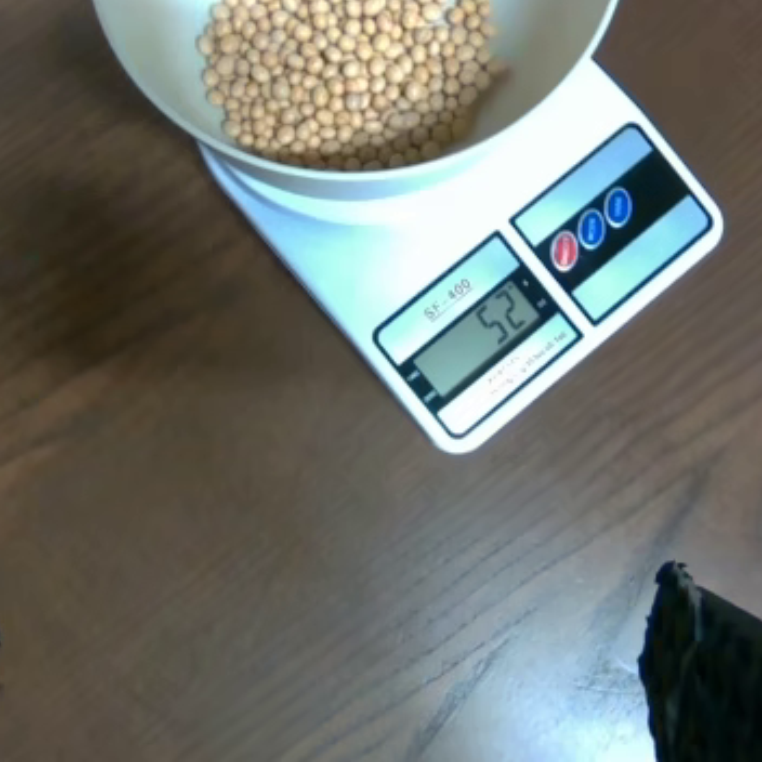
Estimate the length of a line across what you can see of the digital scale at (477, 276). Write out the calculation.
True size ~ 15.5 cm
Edges: (325, 309), (606, 74)
Apparent size = sqrt((606 - 325)**2 + (309 - 74)**2) = 366 px
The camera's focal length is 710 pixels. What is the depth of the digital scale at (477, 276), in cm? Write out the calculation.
Distance from the camera = focal length * true size / apparent size = 710 * 15.5 / 366 = 30.1 cm
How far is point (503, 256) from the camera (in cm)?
28.7
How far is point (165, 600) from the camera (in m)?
0.293
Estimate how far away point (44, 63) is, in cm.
32.7
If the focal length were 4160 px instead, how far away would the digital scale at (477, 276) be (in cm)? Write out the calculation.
Distance from the camera = focal length * true size / apparent size = 4160 * 15.5 / 366 = 176.2 cm
